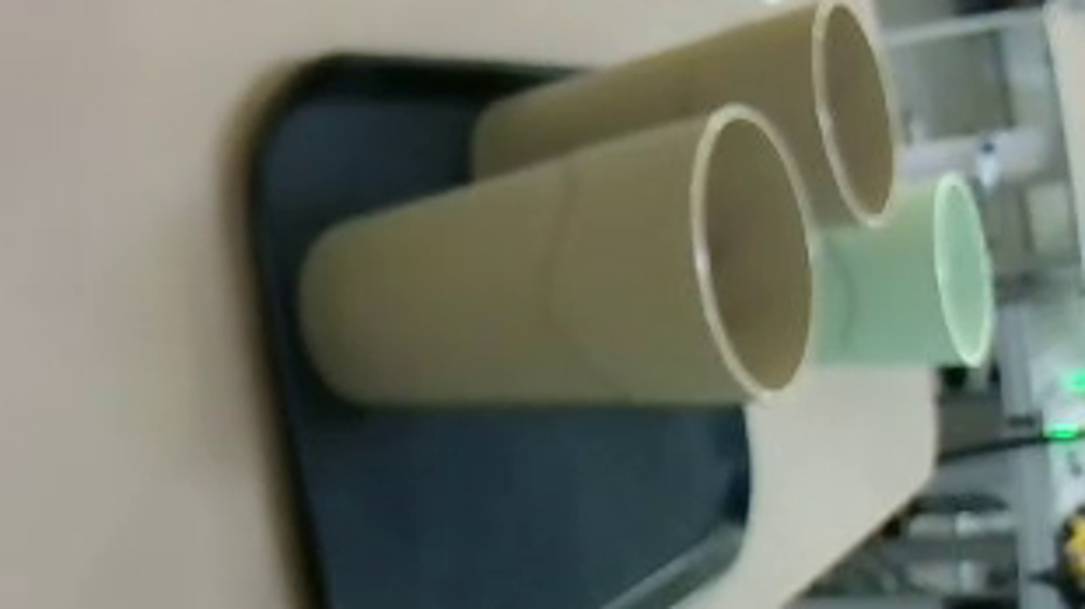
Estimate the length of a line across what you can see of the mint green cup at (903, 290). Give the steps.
True size: about 7.6 cm
Edge pixels: (903, 190), (903, 362)
Size in the image = 362 - 190 = 172 px
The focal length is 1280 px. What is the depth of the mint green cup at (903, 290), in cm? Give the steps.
Depth = focal length * true size / size in the image = 1280 * 7.6 / 172 = 56.6 cm
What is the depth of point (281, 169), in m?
0.43
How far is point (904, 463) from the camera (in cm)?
94.5
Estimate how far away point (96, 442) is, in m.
0.36
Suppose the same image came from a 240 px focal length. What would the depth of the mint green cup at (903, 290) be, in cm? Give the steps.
Depth = focal length * true size / size in the image = 240 * 7.6 / 172 = 10.6 cm
